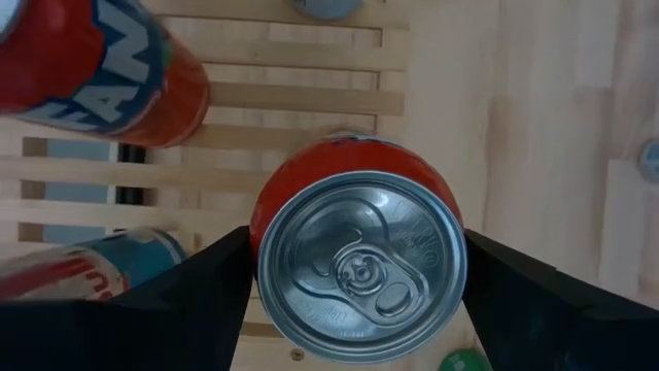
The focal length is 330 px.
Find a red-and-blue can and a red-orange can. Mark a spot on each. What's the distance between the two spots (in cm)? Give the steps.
Red-and-blue can: at (93, 269), depth ≈ 13.2 cm
Red-orange can: at (355, 226), depth ≈ 8.6 cm
Offset in the image plane ≈ 10.4 cm
Depth offset = 13.2 − 8.6 = 4.6 cm
Straight-line distance = √(offset in the image plane² + depth offset²) = √(10.4² + 4.6²) = 11.4 cm
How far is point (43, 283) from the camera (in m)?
0.111
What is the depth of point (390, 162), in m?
0.086
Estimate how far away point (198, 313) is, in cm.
6.5
